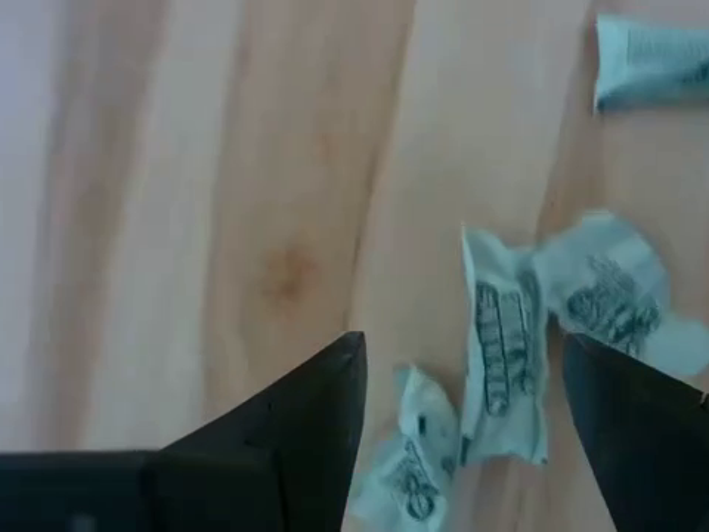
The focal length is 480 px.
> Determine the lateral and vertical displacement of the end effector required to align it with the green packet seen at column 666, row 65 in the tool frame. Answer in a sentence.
To center the green packet seen at column 666, row 65 on the tool axis, the gripper moves 1.9in right and 2.5in up.
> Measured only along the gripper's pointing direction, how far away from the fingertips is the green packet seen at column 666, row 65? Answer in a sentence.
In the pointing direction, the distance still to close between the jaws and the green packet seen at column 666, row 65 is 1.1in.
